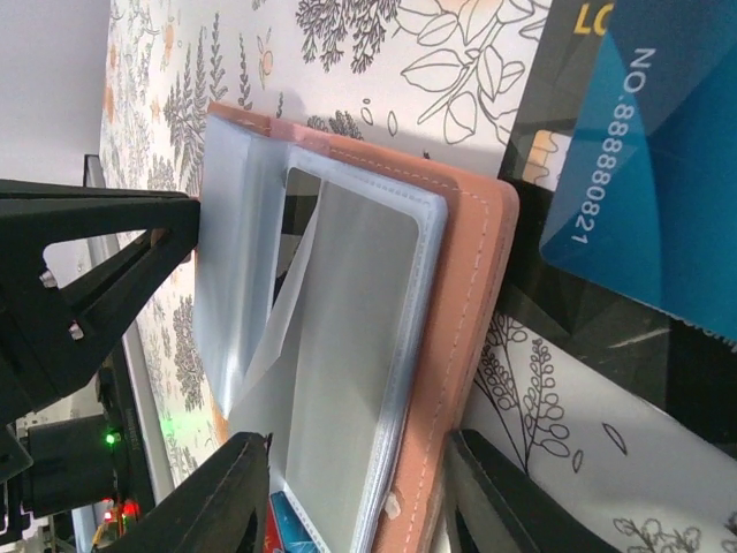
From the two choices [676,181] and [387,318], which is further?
[387,318]

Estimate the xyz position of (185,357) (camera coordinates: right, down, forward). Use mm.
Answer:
(-96, 43, 255)

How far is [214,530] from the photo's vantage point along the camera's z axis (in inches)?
2.50

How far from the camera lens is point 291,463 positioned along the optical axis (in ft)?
0.44

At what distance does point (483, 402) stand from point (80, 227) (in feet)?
0.44

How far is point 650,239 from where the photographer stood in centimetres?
6.7

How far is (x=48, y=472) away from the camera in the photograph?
31.9 cm

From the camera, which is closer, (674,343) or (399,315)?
(674,343)

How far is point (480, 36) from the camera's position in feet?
0.29

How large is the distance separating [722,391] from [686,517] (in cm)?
1.8

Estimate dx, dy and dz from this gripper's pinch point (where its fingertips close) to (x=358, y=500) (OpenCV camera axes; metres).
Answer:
(-0.001, 0.014, 0.012)

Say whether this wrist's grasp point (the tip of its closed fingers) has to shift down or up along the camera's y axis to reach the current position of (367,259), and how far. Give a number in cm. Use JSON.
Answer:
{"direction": "up", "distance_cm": 3.8}

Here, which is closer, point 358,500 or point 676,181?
point 676,181

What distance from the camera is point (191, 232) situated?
0.628ft

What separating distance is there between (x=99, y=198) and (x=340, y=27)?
102 millimetres

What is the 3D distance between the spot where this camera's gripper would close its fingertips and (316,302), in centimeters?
3.9

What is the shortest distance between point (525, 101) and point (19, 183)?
171mm

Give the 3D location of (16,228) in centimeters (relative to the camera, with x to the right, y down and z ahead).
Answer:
(-10.1, -1.4, 13.8)

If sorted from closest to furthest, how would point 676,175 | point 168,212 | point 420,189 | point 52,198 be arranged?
point 676,175 → point 420,189 → point 52,198 → point 168,212

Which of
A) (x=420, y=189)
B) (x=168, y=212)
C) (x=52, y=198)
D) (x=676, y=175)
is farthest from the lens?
(x=168, y=212)

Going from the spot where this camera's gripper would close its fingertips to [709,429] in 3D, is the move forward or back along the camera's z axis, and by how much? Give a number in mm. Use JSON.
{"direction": "back", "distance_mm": 32}

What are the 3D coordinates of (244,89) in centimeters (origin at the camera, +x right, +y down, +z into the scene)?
(-4.5, -6.7, 17.6)

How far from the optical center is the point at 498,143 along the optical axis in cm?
8.8

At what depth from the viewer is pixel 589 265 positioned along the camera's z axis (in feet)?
0.24

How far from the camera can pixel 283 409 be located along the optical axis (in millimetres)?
134

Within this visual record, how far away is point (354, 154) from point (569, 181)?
4.7cm
